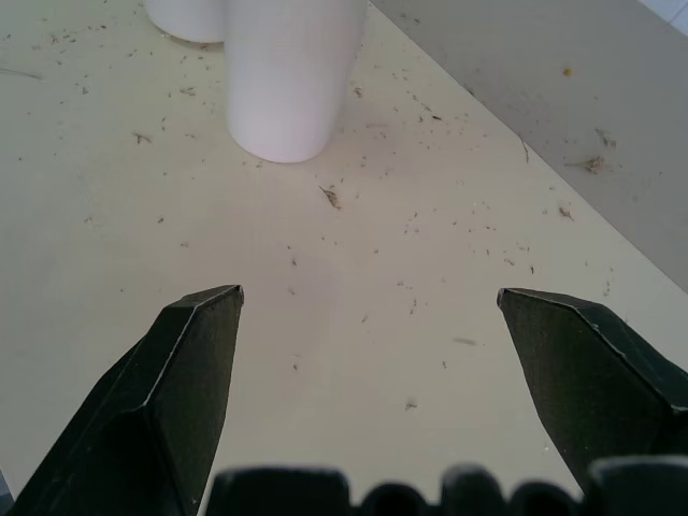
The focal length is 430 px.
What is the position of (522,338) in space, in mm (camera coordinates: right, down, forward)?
(42, 18, 95)

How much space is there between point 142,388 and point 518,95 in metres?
0.45

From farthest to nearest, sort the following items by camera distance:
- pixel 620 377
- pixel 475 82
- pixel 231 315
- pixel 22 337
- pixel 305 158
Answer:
pixel 475 82 > pixel 305 158 > pixel 22 337 > pixel 231 315 > pixel 620 377

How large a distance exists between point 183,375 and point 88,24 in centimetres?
34.8

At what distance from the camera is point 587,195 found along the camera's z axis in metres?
0.37

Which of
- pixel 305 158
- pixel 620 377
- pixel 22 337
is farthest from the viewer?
pixel 305 158

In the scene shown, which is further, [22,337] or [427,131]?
[427,131]

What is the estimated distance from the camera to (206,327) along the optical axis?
0.263ft

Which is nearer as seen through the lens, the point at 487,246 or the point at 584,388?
the point at 584,388

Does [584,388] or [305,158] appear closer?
[584,388]

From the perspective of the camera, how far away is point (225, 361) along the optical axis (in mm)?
91

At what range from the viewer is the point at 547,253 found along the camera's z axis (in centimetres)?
32.1

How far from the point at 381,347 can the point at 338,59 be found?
16.4cm

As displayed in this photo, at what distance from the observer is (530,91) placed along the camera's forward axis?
0.43m

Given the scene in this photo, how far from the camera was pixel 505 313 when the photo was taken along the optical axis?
10.4cm

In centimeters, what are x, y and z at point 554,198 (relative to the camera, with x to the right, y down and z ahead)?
(18.2, -5.0, 35.6)

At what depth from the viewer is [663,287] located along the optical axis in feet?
1.11

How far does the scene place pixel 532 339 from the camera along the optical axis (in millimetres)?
91

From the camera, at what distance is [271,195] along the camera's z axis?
0.28 meters

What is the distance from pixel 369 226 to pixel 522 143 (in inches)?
7.55

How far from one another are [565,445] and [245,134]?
254 millimetres

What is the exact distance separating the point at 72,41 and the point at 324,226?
0.22 metres

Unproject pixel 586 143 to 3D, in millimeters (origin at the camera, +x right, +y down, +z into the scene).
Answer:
(240, -110, 408)
